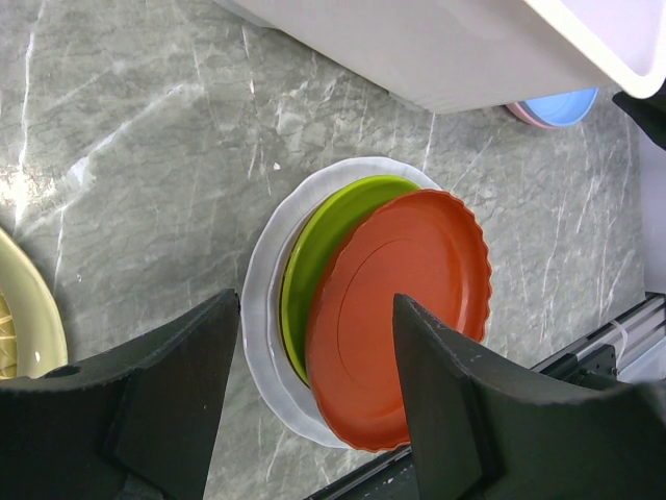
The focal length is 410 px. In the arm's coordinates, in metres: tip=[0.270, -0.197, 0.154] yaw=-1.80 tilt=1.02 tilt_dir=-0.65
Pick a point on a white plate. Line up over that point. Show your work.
White plate: pixel (260, 302)
Where the gripper would land: (206, 281)
Gap right in the image ≈ 0.021 m
Gap up in the image ≈ -0.011 m
Image right, in the arm's axes = (cos(yaw), sin(yaw)) = (cos(-1.80), sin(-1.80)) = (-0.227, -0.974)
Image up, in the arm's axes = (-sin(yaw), cos(yaw)) = (0.974, -0.227)
Move = gap right * image right + gap up * image up = 0.021 * (-0.227, -0.974) + (-0.011) * (0.974, -0.227) = (-0.015, -0.018) m
New position = tip + move = (0.270, -0.197) + (-0.015, -0.018) = (0.255, -0.215) m
Distance to move = sqrt((-0.015)^2 + (-0.018)^2) = 0.023 m
Lined up before the move (within 0.02 m)? 0.023 >= 0.02, so no
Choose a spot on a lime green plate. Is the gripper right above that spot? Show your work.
Lime green plate: pixel (317, 234)
Where the gripper would land: (206, 281)
Gap right in the image ≈ 0.042 m
Gap up in the image ≈ 0.029 m
Image right, in the arm's axes = (cos(yaw), sin(yaw)) = (cos(-1.80), sin(-1.80)) = (-0.227, -0.974)
Image up, in the arm's axes = (-sin(yaw), cos(yaw)) = (0.974, -0.227)
Move = gap right * image right + gap up * image up = 0.042 * (-0.227, -0.974) + 0.029 * (0.974, -0.227) = (0.019, -0.047) m
New position = tip + move = (0.270, -0.197) + (0.019, -0.047) = (0.289, -0.244) m
Distance to move = sqrt(0.019^2 + (-0.047)^2) = 0.051 m
Lined up (within 0.02 m)? 0.051 >= 0.02, so no
